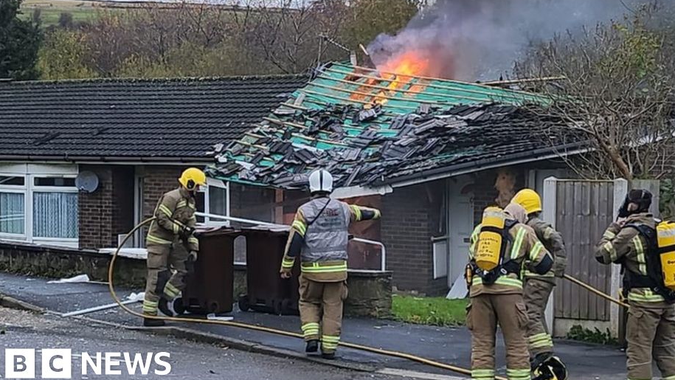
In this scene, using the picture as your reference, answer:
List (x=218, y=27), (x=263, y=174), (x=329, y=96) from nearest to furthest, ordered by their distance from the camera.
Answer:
(x=263, y=174), (x=329, y=96), (x=218, y=27)

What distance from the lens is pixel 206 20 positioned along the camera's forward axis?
4982cm

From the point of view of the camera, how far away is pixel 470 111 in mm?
19638

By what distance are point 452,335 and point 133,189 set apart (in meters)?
11.5

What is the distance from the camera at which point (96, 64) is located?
162 feet

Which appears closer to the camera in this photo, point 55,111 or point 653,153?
point 653,153

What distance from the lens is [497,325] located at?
8722 millimetres

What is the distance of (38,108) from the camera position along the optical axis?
25.1m

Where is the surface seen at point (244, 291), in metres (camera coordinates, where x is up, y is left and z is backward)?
(-1.30, 1.20, -13.97)

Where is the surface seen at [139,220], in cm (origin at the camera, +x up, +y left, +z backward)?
(-61, 397, -2176)

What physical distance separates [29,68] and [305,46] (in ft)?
36.1

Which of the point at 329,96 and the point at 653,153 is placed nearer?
the point at 653,153

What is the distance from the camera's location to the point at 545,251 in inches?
334

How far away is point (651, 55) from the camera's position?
16.9m

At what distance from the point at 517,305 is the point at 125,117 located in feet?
52.6

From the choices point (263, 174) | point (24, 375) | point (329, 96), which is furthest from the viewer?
point (329, 96)

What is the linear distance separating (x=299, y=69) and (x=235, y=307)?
27.9 meters

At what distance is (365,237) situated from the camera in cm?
1855

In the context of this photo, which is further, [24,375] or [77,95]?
[77,95]

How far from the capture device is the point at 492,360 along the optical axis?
27.4 ft

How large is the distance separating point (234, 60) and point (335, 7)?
32.2ft

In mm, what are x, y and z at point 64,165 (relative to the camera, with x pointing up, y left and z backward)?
(499, 5591, -22179)

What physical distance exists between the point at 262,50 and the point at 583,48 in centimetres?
2755
